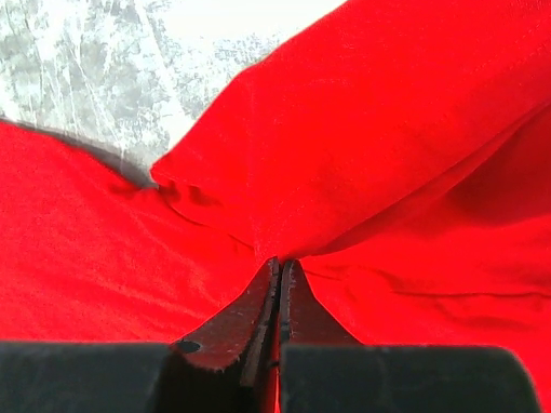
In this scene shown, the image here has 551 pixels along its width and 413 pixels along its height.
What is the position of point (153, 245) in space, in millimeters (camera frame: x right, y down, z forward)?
(-69, 22, 244)

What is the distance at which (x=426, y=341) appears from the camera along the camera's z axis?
7.60 inches

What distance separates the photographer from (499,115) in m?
0.136

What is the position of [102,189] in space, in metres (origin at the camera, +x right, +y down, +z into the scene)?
(-0.087, -0.008, 0.219)

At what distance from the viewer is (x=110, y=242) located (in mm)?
257

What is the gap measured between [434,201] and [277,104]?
2.77 inches

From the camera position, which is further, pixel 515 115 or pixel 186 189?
pixel 186 189

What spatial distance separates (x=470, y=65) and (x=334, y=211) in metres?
0.066

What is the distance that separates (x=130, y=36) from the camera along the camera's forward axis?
192 millimetres

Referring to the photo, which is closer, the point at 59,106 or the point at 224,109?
the point at 224,109

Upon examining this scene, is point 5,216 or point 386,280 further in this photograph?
point 5,216

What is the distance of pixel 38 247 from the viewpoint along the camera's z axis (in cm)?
28.9

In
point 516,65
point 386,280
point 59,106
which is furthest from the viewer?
point 59,106

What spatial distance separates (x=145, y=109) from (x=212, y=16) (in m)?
0.058

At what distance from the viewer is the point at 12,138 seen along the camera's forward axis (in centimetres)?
24.8

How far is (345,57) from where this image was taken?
0.150 meters

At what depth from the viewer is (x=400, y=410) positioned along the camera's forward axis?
0.030 meters

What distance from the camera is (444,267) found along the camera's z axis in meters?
0.175

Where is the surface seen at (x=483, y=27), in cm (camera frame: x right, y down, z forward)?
(6.5, -5.6, 12.9)

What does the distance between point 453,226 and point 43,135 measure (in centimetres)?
21.2

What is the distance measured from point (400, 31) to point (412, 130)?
33 mm

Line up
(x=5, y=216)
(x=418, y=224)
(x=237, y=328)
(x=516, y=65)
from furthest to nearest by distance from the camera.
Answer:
(x=5, y=216) > (x=418, y=224) > (x=516, y=65) > (x=237, y=328)

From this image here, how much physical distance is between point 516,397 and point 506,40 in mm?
130
